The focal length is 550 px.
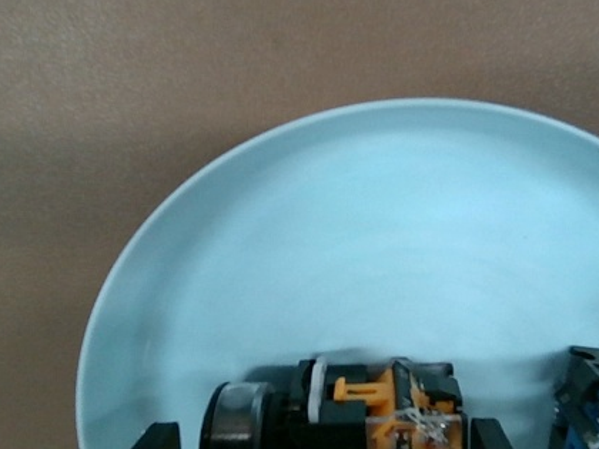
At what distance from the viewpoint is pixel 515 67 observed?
0.443 ft

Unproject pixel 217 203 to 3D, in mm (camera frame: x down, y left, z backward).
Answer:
(-5, 20, -142)

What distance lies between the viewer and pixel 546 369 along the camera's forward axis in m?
0.148

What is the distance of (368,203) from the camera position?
0.144 m

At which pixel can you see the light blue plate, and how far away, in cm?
(402, 224), 14.5 cm

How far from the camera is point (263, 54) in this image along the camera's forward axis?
0.471 ft

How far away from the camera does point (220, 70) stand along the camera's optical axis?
14.6 centimetres

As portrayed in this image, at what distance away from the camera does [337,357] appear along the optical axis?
157mm

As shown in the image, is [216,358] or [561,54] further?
[216,358]

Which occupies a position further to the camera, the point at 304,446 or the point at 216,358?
the point at 216,358

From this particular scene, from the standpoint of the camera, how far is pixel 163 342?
16.0cm

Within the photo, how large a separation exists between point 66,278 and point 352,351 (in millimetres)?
85

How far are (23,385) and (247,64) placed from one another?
120 millimetres

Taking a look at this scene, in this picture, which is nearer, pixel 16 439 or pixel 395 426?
pixel 395 426

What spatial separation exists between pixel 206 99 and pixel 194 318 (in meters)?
0.060

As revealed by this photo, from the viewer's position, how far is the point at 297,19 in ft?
0.460

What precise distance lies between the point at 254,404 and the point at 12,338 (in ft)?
0.272

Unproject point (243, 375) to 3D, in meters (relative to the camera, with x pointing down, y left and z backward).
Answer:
(0.044, 0.016, -0.162)
